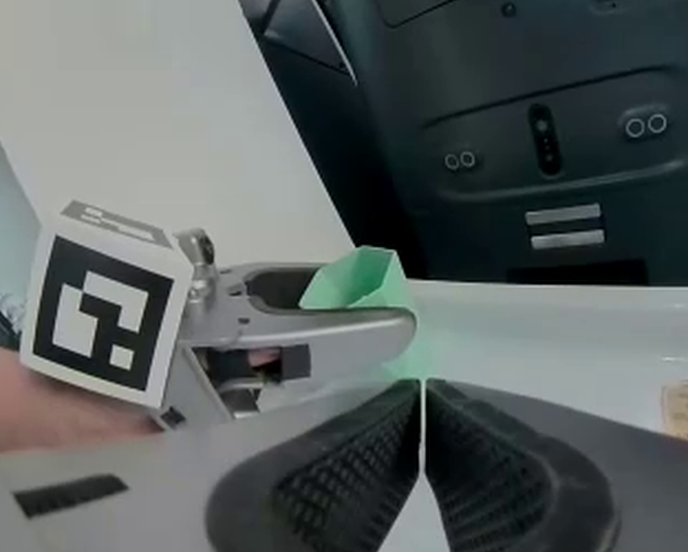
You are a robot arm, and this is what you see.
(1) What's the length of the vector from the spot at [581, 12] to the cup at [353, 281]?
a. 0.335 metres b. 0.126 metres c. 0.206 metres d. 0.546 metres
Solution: a
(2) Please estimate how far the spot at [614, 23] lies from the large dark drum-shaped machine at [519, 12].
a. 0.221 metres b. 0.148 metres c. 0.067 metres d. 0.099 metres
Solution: d
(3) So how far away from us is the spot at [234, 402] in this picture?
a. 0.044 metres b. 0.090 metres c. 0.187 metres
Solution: c
